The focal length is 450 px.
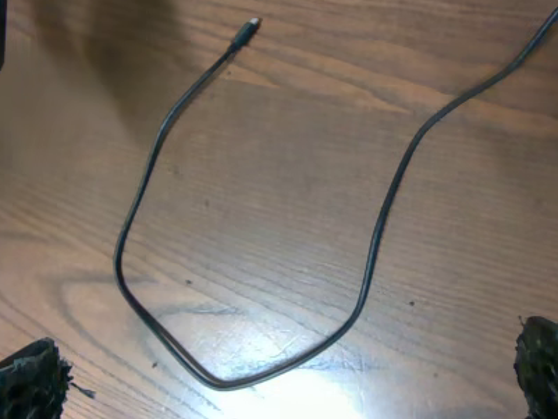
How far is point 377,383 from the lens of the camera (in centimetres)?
31.9

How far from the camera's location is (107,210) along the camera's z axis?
1.313 feet

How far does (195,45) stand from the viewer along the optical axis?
0.390 meters

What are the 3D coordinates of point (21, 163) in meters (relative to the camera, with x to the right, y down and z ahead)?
(-0.251, -0.045, 0.435)

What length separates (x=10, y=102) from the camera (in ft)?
1.469

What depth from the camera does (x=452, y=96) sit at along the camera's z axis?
0.323 meters

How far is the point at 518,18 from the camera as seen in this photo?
1.034ft

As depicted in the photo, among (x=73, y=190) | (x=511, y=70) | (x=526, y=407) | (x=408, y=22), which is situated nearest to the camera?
(x=526, y=407)

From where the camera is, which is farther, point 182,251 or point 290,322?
point 182,251

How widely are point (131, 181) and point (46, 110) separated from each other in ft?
0.410

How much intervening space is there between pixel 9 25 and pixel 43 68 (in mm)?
73

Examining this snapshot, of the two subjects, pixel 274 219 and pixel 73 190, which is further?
pixel 73 190

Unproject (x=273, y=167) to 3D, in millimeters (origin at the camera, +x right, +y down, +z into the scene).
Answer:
(-4, -33, 358)

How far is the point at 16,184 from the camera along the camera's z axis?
43.4 centimetres

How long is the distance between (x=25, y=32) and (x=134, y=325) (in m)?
0.317

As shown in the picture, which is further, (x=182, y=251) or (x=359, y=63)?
(x=182, y=251)

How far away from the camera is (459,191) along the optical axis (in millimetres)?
316

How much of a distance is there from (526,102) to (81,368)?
410 mm

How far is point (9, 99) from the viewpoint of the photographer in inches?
17.67

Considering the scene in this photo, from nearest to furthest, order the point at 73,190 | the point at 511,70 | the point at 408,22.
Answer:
the point at 511,70
the point at 408,22
the point at 73,190

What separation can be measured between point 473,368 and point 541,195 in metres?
0.124

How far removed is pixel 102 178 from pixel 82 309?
11.7 cm

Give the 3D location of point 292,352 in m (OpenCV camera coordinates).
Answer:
(0.010, 0.107, 0.339)
